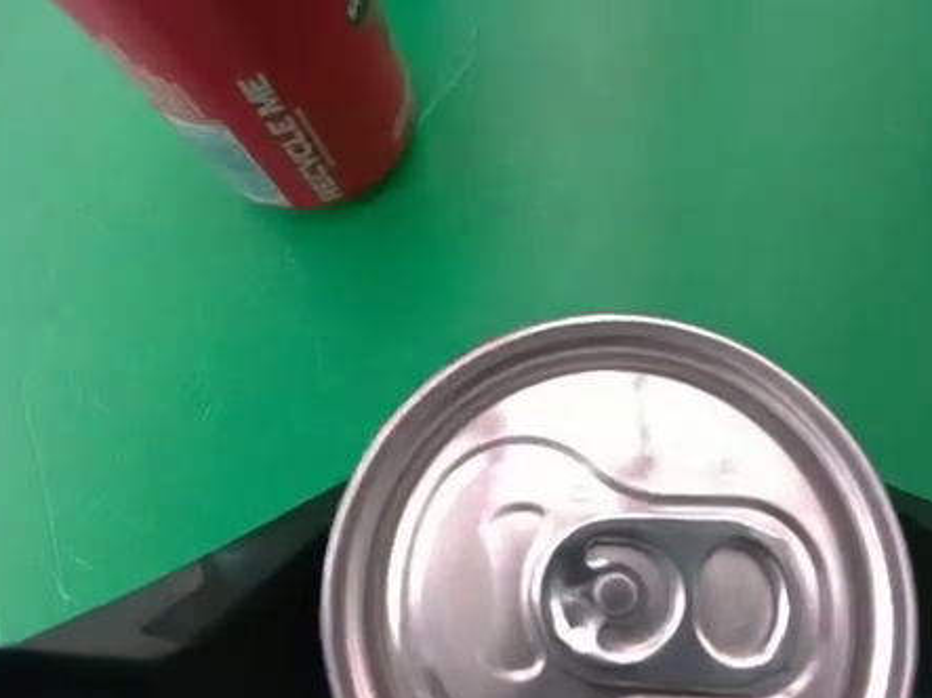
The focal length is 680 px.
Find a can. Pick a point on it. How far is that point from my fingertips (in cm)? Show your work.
Where the fingertips would meet: at (616, 503), depth ≈ 11.0 cm
Can: at (619, 568), depth ≈ 6.1 cm
Forward = object depth − fingertip depth = 6.1 − 11.0 = -4.9 cm
Right of the fingertips ≈ -0.4 cm
Down from the fingertips ≈ -0.3 cm
Straight-line distance = √(forward² + right² + down²) = √((-4.9)² + (-0.4)² + (-0.3)²) = 4.9 cm
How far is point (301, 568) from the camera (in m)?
0.07
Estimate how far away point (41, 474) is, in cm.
18.9
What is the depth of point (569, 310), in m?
0.20
